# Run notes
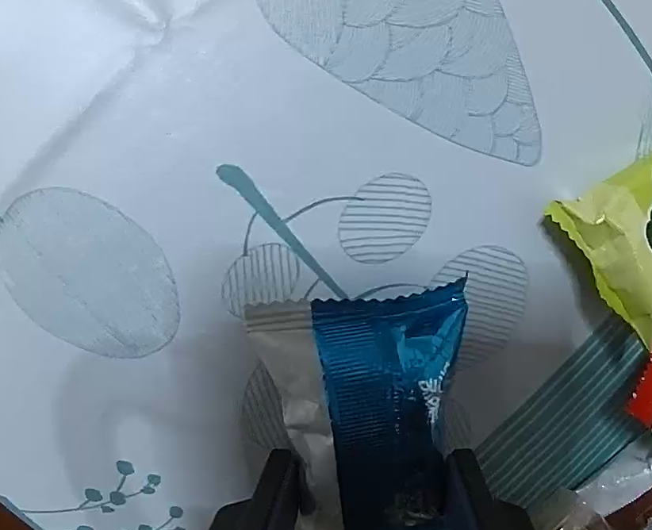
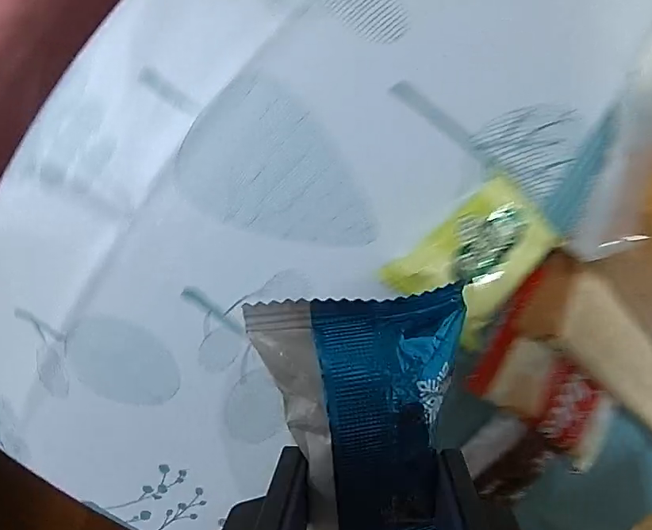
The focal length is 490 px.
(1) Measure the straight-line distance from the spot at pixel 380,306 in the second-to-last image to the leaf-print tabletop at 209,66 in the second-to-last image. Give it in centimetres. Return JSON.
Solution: {"answer_cm": 6.9}
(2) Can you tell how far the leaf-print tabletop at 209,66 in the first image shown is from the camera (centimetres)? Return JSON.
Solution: {"answer_cm": 10.8}
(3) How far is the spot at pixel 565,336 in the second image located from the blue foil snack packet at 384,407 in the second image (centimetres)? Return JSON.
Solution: {"answer_cm": 12.4}
